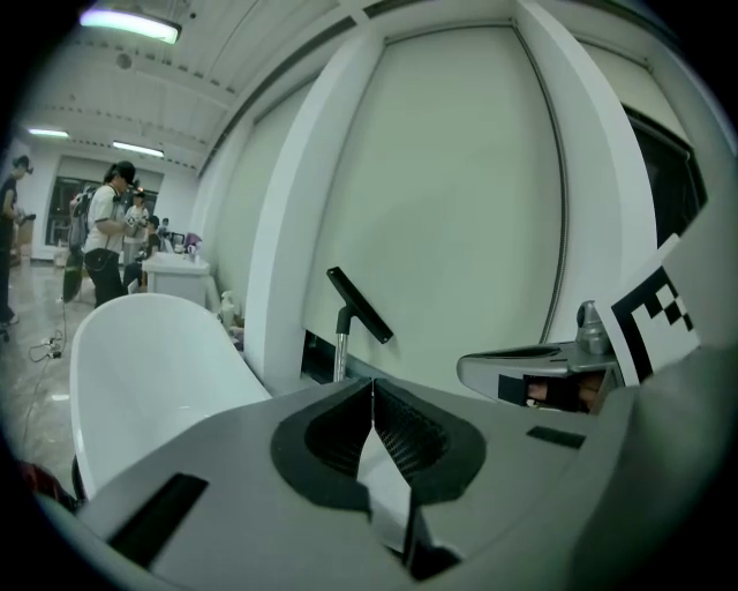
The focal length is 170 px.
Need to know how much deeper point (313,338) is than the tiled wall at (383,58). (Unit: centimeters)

There isn't a tiled wall in this view.

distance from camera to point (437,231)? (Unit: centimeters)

44.0 cm

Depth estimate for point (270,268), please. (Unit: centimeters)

56.7 cm

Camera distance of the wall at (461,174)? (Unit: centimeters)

40.2 cm

